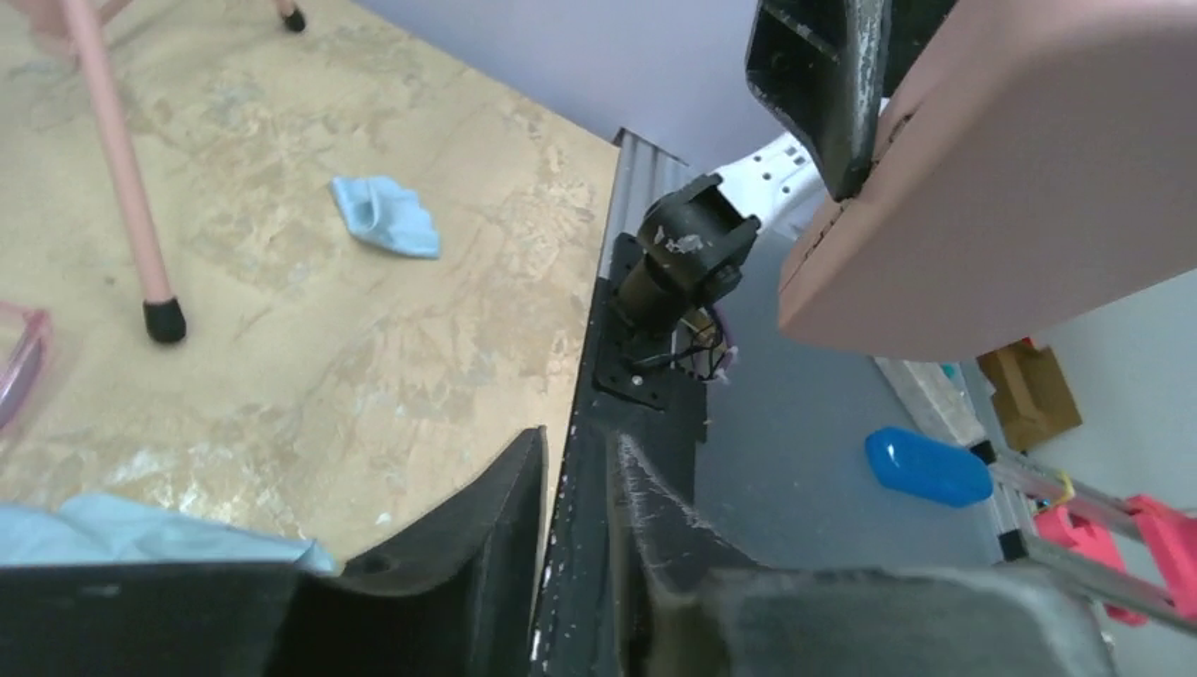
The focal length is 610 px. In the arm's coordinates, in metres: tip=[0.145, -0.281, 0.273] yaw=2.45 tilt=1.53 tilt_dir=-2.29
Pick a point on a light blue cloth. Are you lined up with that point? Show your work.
Light blue cloth: pixel (388, 222)
Going straight down, the gripper lands at: (380, 658)
Gap right in the picture: about -0.066 m
Gap up in the picture: about 0.314 m
Picture right, in the arm's axes = (cos(yaw), sin(yaw)) = (cos(2.45), sin(2.45)) = (-0.770, 0.638)
Picture up, in the arm's axes = (-sin(yaw), cos(yaw)) = (-0.638, -0.770)
Move = gap right * picture right + gap up * picture up = -0.066 * (-0.770, 0.638) + 0.314 * (-0.638, -0.770) = (-0.150, -0.284) m
Goal = tip + move = (0.145, -0.281) + (-0.150, -0.284) = (-0.005, -0.565) m
Length of the move = sqrt((-0.150)^2 + (-0.284)^2) = 0.321 m
Lined up (within 0.02 m)? 0.321 >= 0.02, so no
